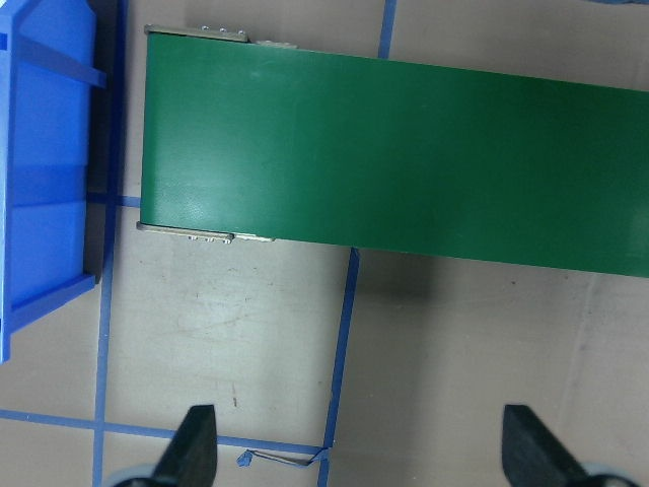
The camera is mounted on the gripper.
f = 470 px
### Give me the range from the camera to the spot at pixel x=282, y=258. Answer in metres. Reply in plain English.
I'd estimate 0.461 m.

### Which is farther away in this picture, the spot at pixel x=365, y=360 or the spot at pixel x=158, y=93? Reply in plain English.
The spot at pixel x=365, y=360 is further.

### How far into the scene is the spot at pixel x=104, y=116, counting from the camera (metres)? Reply in plain English.
Around 0.437 m.

### Identify whichever of the spot at pixel x=281, y=100 and the spot at pixel x=635, y=398 lies farther from the camera. Reply in plain English.
The spot at pixel x=635, y=398 is the more distant one.

### i need the depth for the spot at pixel x=158, y=180
Answer in metres. Reply in plain English.
I'd say 0.379 m.

### The spot at pixel x=635, y=398 to the spot at pixel x=104, y=116, how far (metres)? Reply in plain English.
It's about 0.601 m.

